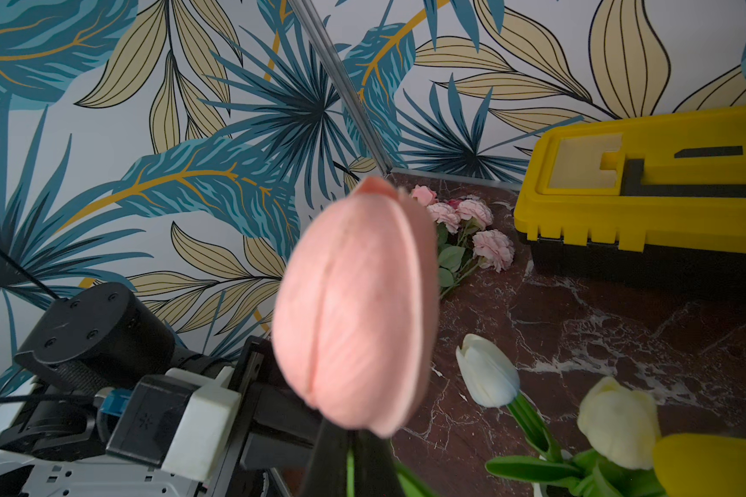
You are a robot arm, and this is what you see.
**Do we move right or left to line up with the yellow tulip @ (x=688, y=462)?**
Right.

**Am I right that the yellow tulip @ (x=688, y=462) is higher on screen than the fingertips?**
No.

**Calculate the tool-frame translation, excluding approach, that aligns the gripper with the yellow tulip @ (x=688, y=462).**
Right: 0.157 meters, then down: 0.059 meters.

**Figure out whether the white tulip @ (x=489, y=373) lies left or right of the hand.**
Right.

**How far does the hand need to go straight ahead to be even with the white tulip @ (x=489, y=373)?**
0.075 meters.

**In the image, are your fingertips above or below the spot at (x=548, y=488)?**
Above.

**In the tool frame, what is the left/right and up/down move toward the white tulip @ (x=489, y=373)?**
Right: 0.093 meters, then down: 0.074 meters.

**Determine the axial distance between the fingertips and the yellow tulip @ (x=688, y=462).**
0.016 meters.

